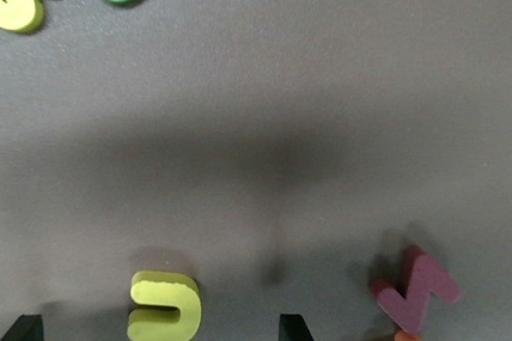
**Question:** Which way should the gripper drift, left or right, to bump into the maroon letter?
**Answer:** Right

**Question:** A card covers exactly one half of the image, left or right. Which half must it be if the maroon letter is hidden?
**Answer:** Right

